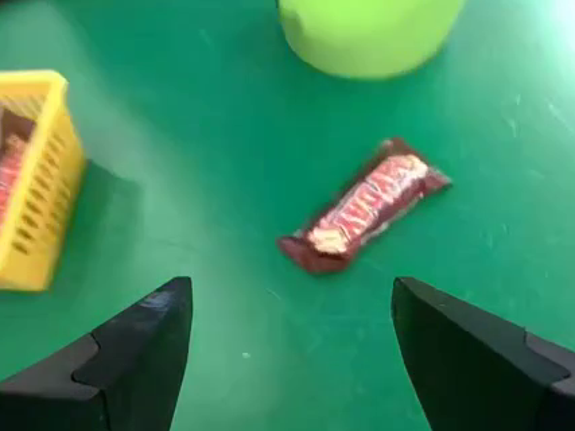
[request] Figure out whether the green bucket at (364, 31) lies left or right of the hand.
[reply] I'm going with right.
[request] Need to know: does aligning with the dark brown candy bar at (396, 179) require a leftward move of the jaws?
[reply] No.
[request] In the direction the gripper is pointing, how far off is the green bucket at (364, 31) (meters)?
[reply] 0.174 meters ahead.
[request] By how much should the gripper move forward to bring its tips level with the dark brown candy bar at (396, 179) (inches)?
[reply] Something like 5.2 inches.
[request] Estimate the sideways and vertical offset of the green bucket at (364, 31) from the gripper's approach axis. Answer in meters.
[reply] Move the gripper 0.047 meters right and 0.074 meters up.
